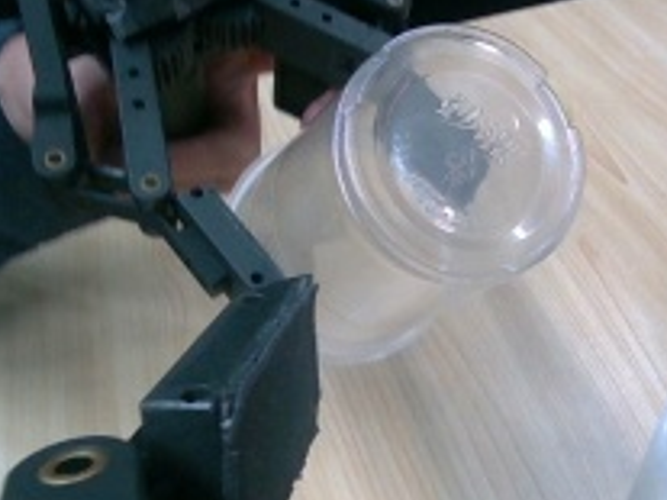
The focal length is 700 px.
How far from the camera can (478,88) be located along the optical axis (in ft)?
0.432

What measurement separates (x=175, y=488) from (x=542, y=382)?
296mm

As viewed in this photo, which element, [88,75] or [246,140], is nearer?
[88,75]

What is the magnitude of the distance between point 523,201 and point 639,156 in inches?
14.51

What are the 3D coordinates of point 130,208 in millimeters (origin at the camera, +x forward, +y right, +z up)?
(185, -49, 10)

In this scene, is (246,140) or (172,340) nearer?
(246,140)

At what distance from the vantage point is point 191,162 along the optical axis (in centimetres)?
24.8

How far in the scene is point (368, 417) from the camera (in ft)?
1.118

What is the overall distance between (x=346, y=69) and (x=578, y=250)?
0.776 feet

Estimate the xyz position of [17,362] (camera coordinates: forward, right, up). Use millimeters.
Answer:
(399, -164, -61)

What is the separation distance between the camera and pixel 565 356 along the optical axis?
0.348 m

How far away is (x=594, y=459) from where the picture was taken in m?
0.306

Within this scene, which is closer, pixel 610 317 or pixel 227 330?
pixel 227 330

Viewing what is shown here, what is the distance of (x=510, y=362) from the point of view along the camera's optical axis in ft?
1.149

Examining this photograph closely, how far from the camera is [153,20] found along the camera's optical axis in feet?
0.658

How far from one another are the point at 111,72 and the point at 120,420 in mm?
204

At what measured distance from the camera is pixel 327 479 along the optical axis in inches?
12.65

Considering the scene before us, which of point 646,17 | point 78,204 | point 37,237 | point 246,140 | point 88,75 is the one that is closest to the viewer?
point 78,204

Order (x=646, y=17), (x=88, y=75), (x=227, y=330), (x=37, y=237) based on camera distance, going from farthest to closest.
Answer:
(x=646, y=17)
(x=37, y=237)
(x=88, y=75)
(x=227, y=330)

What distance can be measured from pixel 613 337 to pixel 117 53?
10.76 inches

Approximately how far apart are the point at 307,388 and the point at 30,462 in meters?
0.035

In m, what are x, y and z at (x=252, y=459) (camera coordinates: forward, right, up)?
(0.075, -0.008, -0.022)

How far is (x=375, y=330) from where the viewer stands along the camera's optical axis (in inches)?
6.74
